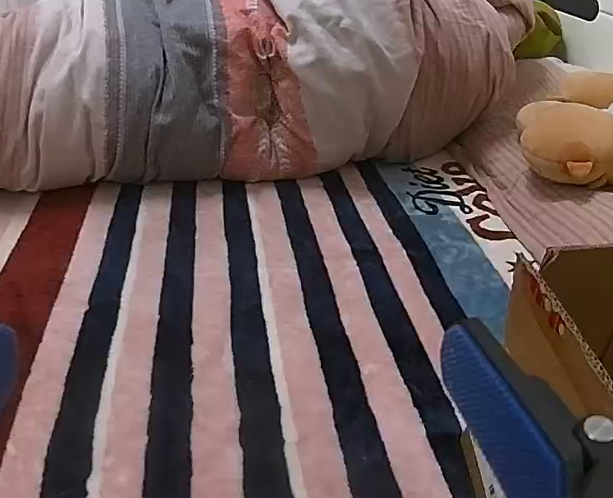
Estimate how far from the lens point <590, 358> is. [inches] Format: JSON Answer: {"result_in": 8}
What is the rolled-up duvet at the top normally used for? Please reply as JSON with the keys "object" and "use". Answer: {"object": "duvet", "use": "keeping a person warm in bed"}
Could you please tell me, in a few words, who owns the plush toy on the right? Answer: Can't tell from the photo.
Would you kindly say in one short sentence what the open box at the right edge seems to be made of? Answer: It seems to be made of brown corrugated cardboard.
